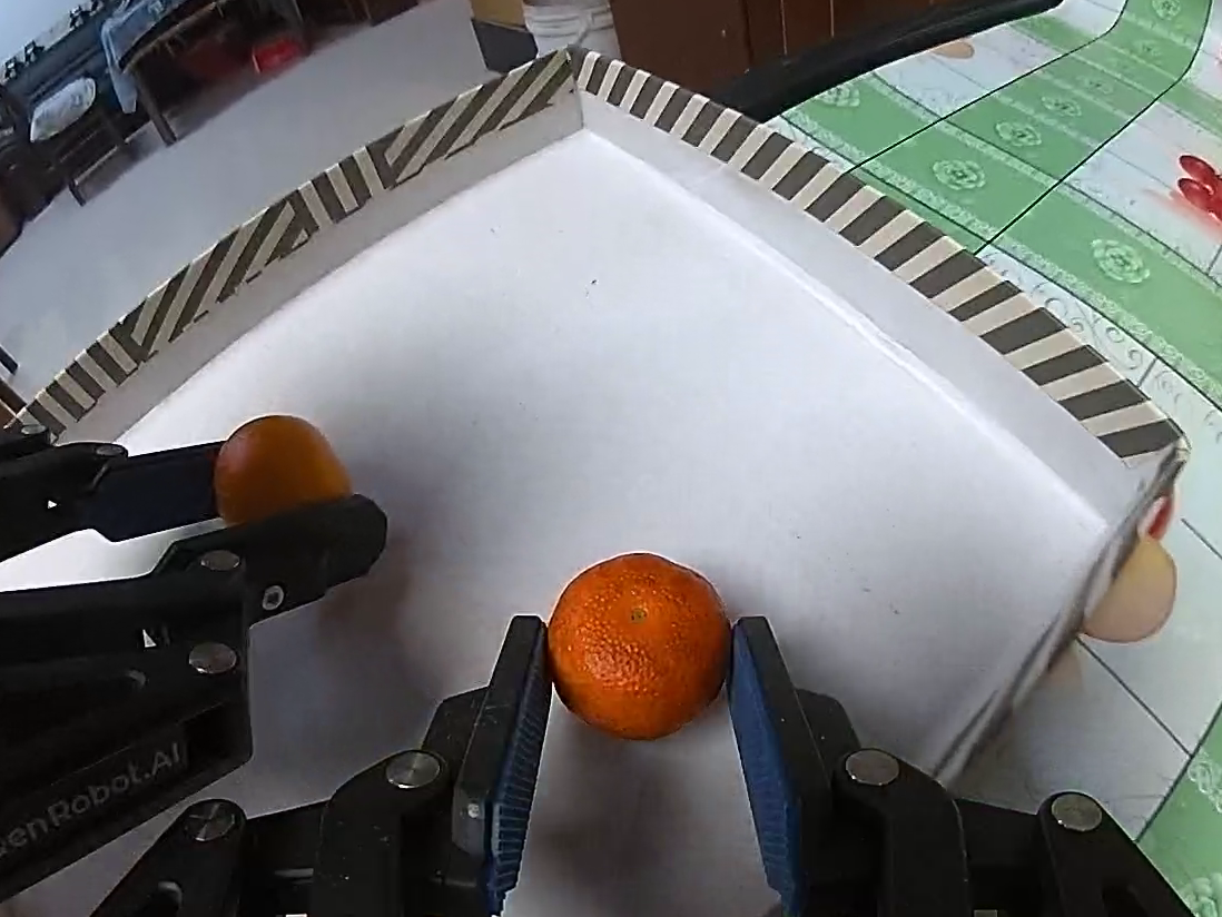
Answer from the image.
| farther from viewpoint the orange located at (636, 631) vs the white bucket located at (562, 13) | The white bucket. |
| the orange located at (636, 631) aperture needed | 32 mm. |
